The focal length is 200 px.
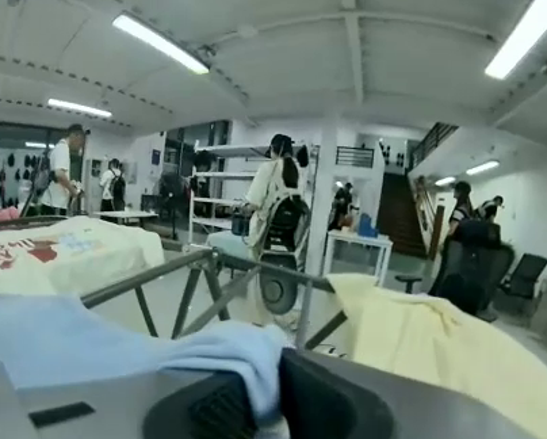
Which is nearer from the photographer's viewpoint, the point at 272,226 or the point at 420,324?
the point at 420,324

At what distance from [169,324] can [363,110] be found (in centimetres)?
354.3

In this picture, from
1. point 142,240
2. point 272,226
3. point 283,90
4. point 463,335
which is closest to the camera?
point 463,335

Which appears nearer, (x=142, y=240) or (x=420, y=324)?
(x=420, y=324)

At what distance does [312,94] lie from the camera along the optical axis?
3027mm

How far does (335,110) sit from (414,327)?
3.30 m

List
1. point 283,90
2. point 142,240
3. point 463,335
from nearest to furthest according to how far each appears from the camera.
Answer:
point 463,335
point 142,240
point 283,90

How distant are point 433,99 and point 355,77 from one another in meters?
1.30

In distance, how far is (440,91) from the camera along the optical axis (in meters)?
2.06

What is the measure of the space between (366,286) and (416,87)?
321.9cm

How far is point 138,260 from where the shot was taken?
0.38 metres

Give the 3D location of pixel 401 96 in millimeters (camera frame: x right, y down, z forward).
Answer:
(1818, -1840, 2488)

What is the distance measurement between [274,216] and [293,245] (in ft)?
0.82

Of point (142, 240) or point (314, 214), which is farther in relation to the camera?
point (314, 214)

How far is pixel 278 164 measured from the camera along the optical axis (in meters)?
1.40

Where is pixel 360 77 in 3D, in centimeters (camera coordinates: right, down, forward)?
(102.8, -174.9, 214.9)

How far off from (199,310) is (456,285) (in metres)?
2.07

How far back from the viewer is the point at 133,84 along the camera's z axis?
111.26 inches

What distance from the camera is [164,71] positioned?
256.3 centimetres

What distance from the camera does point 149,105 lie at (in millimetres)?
3638

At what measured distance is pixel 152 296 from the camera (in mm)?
1857

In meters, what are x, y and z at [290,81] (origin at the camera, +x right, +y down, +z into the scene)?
(0.238, -2.086, 2.833)

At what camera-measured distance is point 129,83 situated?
2770mm
